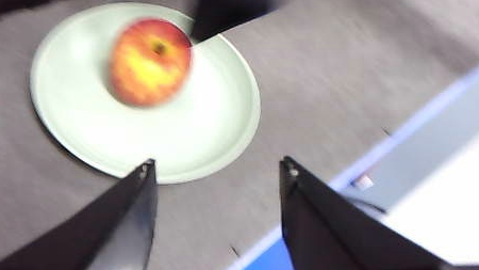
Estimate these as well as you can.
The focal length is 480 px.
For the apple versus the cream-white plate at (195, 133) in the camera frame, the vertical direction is up.
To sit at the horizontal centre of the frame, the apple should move right.
